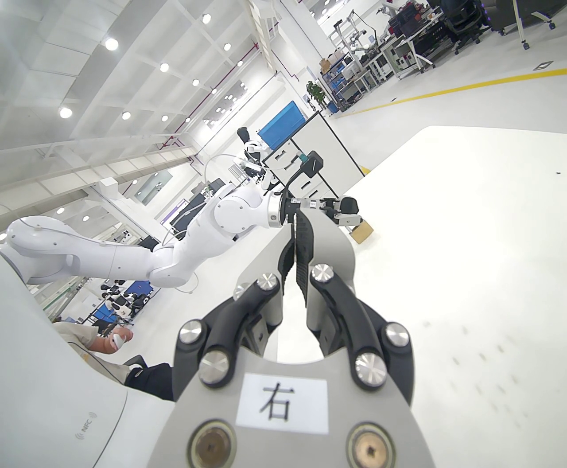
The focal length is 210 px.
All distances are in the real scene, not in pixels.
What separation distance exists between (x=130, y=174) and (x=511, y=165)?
6459mm

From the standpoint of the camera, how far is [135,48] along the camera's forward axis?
10.419 ft

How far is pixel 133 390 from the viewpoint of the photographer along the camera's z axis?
368 millimetres

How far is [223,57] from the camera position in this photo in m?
5.350

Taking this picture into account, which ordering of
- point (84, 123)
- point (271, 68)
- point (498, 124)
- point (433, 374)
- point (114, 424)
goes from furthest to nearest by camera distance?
point (271, 68), point (84, 123), point (498, 124), point (114, 424), point (433, 374)

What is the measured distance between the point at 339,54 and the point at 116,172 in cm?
634.4

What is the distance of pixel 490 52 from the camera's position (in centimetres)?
230.1

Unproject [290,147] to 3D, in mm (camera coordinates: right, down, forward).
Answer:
(36, -754, 2063)

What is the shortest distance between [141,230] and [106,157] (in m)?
2.000

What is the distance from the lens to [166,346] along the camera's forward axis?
9.584 feet

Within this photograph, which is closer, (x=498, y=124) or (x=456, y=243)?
(x=456, y=243)

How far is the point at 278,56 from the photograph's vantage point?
6.052 m

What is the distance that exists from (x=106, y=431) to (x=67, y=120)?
502.1 cm

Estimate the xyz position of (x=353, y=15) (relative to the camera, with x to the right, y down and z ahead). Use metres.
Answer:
(1.654, -5.274, 4.935)

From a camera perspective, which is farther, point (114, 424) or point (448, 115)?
point (448, 115)

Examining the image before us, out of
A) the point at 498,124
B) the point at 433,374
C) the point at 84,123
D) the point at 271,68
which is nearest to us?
the point at 433,374

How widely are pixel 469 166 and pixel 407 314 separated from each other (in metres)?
0.298

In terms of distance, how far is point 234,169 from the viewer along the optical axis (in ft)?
19.960

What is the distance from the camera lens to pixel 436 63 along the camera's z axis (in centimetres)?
356.4

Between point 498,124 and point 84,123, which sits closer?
point 498,124

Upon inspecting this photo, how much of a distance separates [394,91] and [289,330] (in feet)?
17.803

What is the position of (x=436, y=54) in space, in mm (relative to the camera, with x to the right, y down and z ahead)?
(2830, -3224, 3700)

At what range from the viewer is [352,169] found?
2201 millimetres
